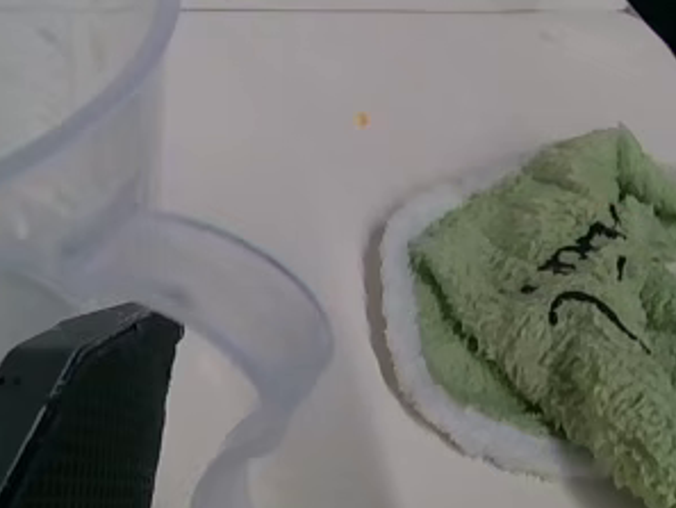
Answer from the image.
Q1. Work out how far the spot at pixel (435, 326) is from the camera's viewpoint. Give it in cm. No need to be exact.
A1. 21 centimeters

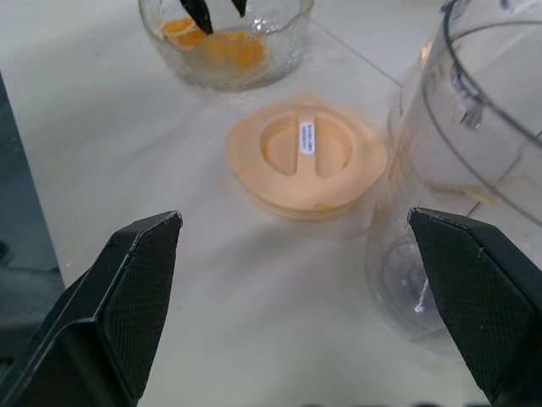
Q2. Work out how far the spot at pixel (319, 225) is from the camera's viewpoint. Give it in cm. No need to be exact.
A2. 27 centimeters

